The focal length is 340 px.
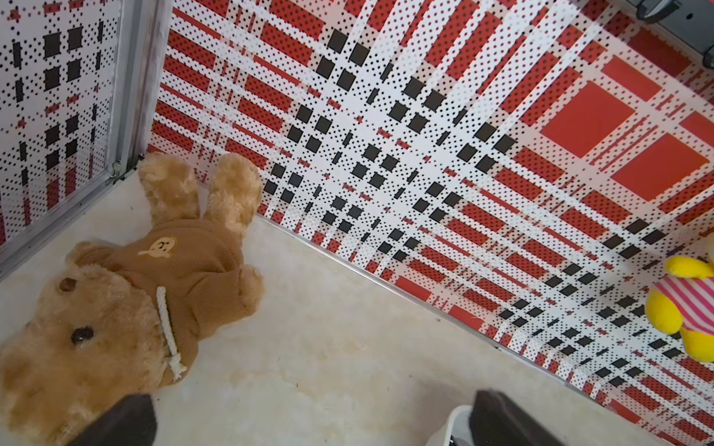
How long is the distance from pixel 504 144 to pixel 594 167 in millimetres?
118

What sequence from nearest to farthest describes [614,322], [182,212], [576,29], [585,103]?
1. [182,212]
2. [576,29]
3. [585,103]
4. [614,322]

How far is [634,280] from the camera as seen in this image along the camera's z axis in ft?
1.983

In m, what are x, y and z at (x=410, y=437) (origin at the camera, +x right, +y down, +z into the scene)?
(0.061, 0.243, 0.439)

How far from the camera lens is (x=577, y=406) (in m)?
0.679

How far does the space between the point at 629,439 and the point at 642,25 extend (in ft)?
2.144

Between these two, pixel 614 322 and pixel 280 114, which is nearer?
pixel 280 114

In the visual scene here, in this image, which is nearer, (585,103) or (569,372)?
(585,103)

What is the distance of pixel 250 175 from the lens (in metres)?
0.395

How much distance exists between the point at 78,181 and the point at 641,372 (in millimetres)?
1001

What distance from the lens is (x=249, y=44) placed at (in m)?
0.429

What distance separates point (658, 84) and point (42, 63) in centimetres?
65.2

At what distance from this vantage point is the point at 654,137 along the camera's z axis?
1.537 feet

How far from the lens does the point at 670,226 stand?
21.22 inches

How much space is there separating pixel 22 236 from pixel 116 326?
0.264m

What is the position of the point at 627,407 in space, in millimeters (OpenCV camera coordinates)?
(510, 331, 754)

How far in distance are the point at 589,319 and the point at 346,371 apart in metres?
0.467

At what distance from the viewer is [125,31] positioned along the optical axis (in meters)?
0.380

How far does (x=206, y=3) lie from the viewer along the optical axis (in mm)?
400

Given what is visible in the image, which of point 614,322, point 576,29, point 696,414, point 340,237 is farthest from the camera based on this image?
point 696,414

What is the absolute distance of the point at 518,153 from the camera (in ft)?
1.622

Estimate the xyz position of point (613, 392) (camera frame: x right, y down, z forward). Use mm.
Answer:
(477, 302, 740)

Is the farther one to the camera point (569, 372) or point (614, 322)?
point (569, 372)
